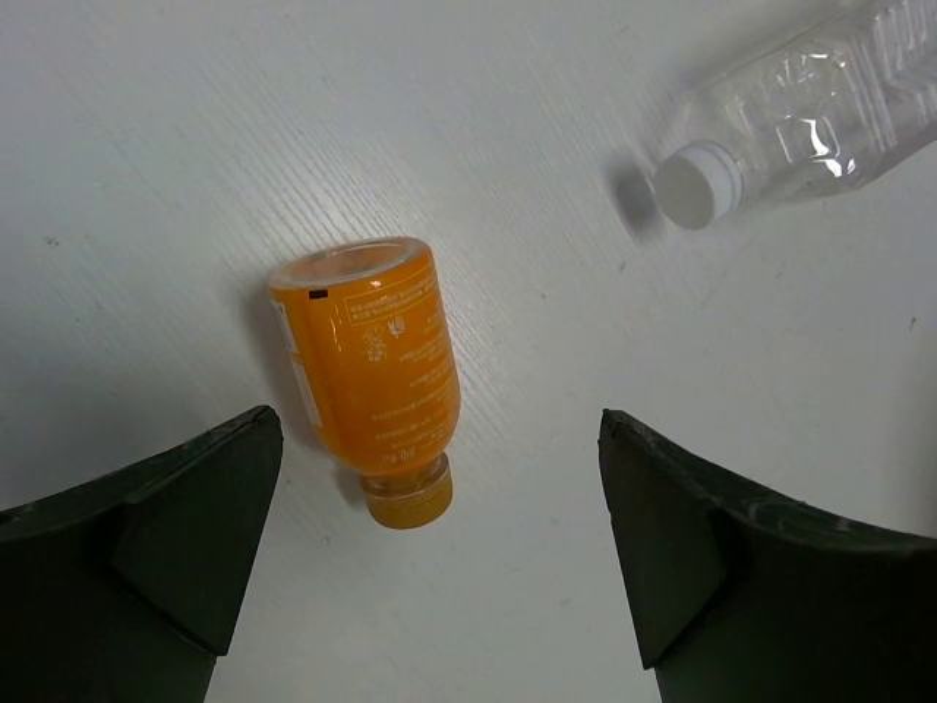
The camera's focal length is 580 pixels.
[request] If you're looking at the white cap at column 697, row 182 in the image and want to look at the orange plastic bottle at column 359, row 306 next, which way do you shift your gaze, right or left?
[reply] Left
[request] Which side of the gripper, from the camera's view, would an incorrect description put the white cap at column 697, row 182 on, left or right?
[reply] Left
